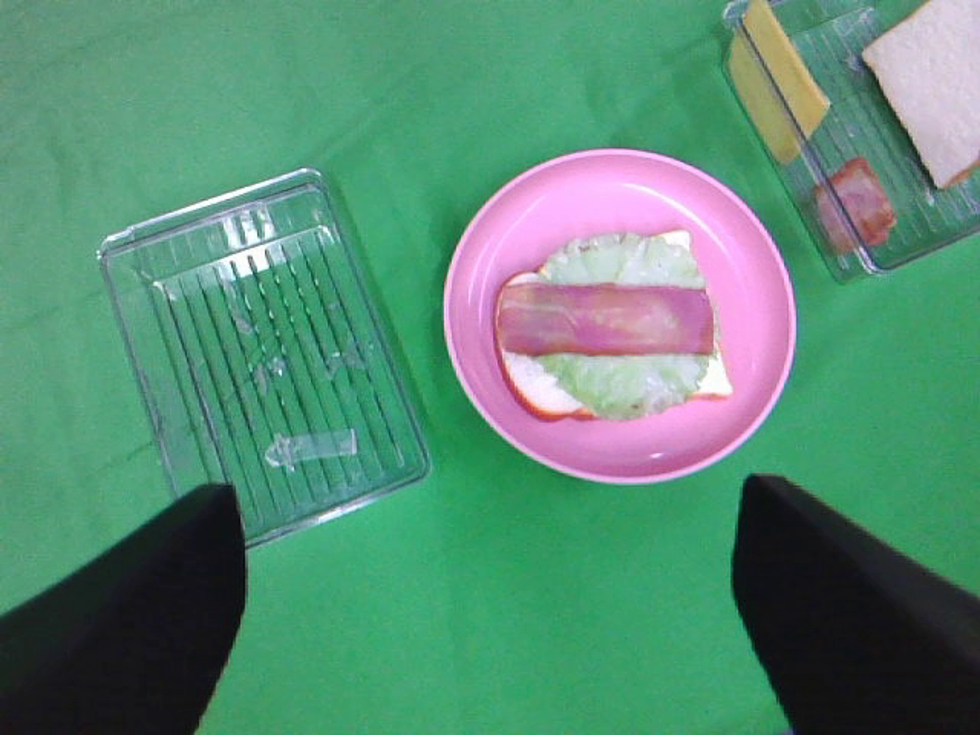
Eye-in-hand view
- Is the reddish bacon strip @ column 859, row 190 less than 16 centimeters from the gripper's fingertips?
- no
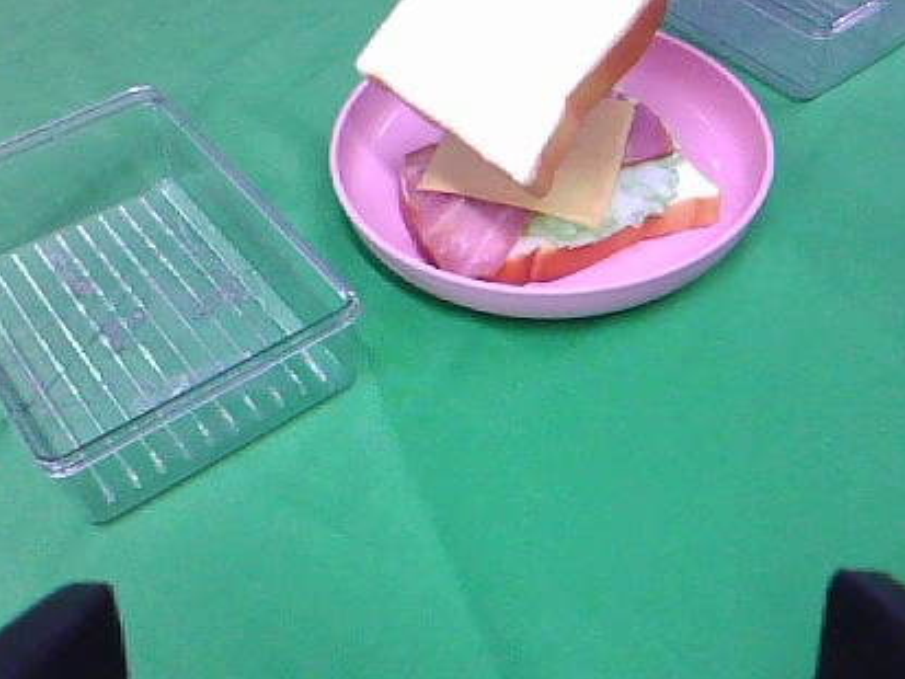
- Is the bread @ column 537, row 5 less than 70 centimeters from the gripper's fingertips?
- yes
